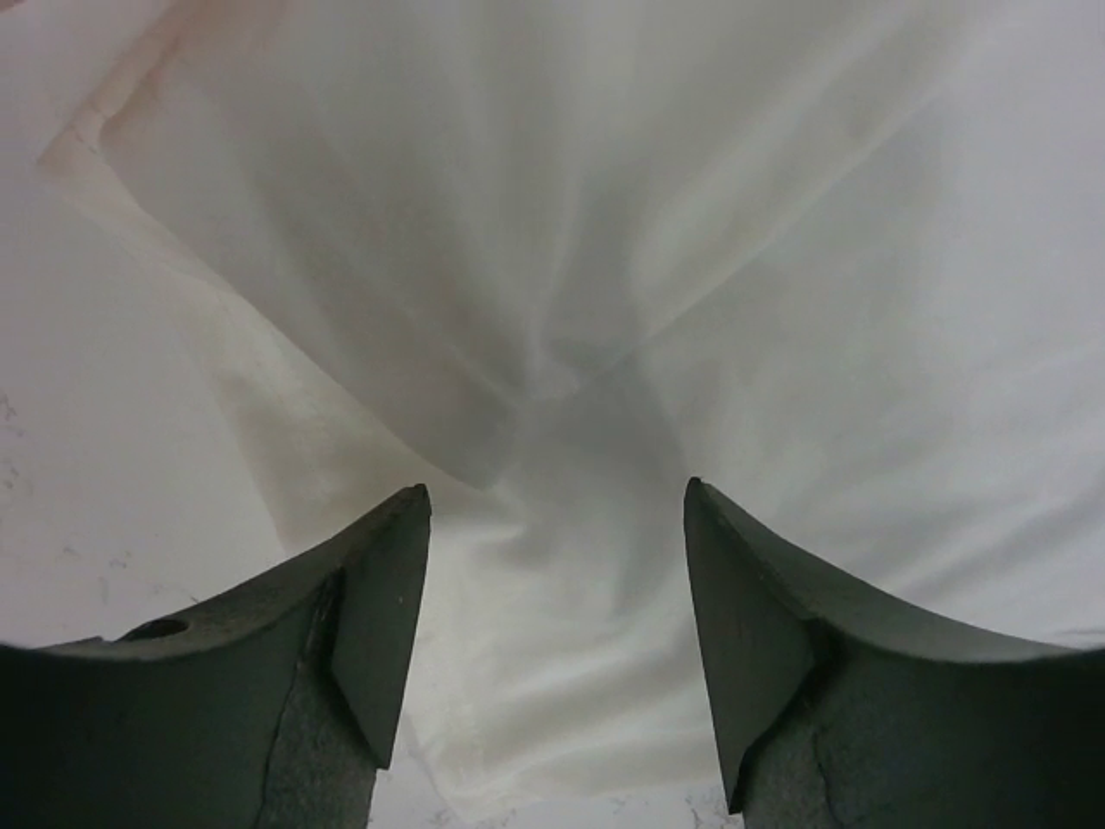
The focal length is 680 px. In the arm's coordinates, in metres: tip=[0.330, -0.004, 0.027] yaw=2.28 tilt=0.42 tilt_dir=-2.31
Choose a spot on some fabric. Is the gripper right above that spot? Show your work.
Fabric: at (543, 259)
Spot straight below the gripper: (559, 462)
Gap right in the picture ≈ -0.003 m
Gap up in the picture ≈ 0.050 m
Picture right, in the arm's axes = (cos(yaw), sin(yaw)) = (cos(2.28), sin(2.28)) = (-0.651, 0.759)
Picture up, in the arm's axes = (-sin(yaw), cos(yaw)) = (-0.759, -0.651)
Move = gap right * picture right + gap up * picture up = -0.003 * (-0.651, 0.759) + 0.050 * (-0.759, -0.651) = (-0.036, -0.035) m
Goal = tip + move = (0.330, -0.004) + (-0.036, -0.035) = (0.294, -0.039) m
Length of the move = sqrt((-0.036)^2 + (-0.035)^2) = 0.050 m
Lined up (within 0.02 m)? 0.050 >= 0.02, so no
